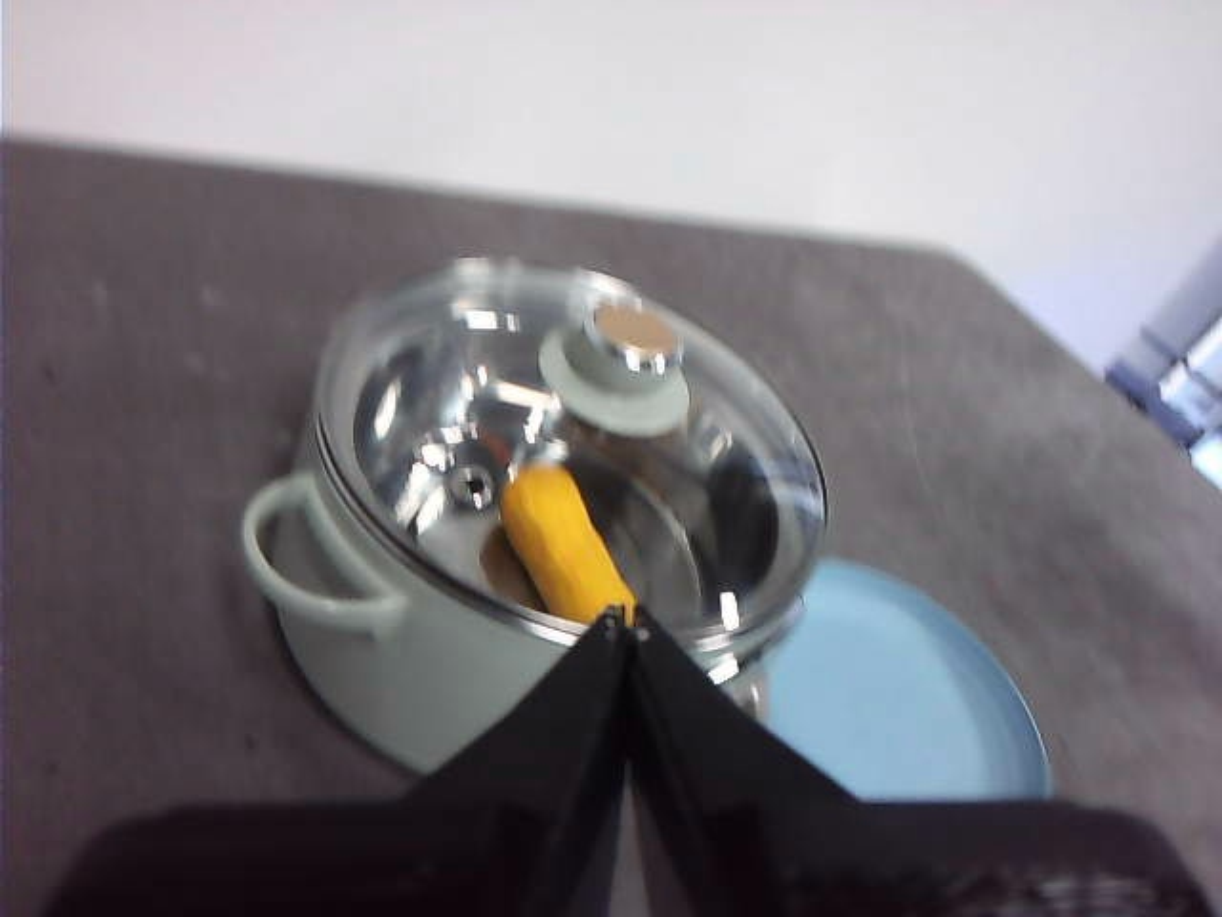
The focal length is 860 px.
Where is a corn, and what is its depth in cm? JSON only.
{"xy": [560, 543], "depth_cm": 41.2}
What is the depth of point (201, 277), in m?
0.599
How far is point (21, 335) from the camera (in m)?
0.505
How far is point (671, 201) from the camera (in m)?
0.944
